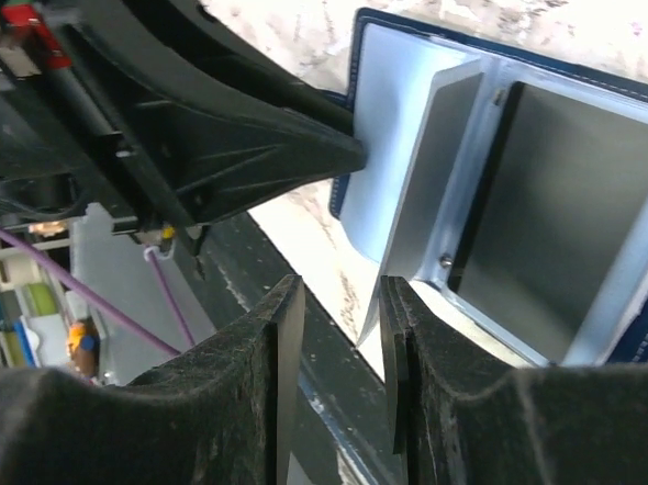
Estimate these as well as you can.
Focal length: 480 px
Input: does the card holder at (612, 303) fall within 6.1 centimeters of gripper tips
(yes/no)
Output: No.
